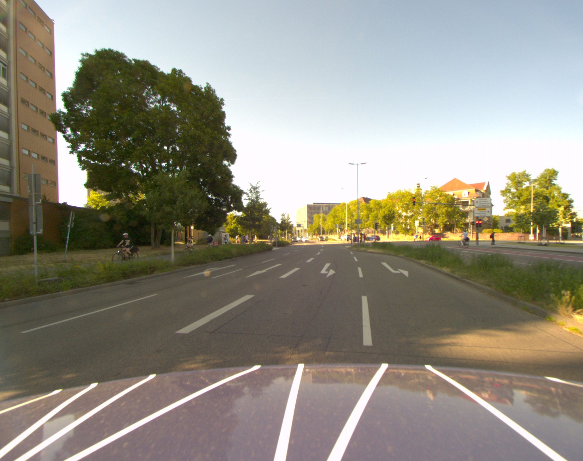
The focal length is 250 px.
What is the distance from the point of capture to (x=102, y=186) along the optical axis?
2714cm

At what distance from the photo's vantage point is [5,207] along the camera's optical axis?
21.0 m

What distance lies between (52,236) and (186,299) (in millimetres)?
26887

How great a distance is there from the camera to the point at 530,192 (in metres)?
72.7

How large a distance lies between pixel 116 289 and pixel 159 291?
1946 millimetres

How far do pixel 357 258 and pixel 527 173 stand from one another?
95.7 metres

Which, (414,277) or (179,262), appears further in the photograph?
(179,262)

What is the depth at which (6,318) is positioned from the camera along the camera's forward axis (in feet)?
20.4

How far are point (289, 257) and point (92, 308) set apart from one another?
48.0 ft

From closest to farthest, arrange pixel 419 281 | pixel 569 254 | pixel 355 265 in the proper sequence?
pixel 419 281, pixel 355 265, pixel 569 254

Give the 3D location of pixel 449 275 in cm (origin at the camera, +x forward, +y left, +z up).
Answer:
(872, -581, -166)

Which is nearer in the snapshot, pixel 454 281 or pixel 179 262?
pixel 454 281

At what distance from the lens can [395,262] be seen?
14.2 m

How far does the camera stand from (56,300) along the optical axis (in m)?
7.73

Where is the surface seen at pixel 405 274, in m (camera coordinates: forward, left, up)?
(10.04, -4.79, -1.83)

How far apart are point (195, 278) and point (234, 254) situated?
27.4ft

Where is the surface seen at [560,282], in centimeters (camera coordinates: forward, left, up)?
(483, -556, -108)

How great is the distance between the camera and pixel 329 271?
38.2 ft

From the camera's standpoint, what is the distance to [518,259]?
1451 cm

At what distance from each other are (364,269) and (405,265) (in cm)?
257

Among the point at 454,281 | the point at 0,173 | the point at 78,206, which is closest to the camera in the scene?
the point at 454,281

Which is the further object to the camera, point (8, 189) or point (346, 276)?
point (8, 189)

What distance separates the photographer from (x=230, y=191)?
26.8 m
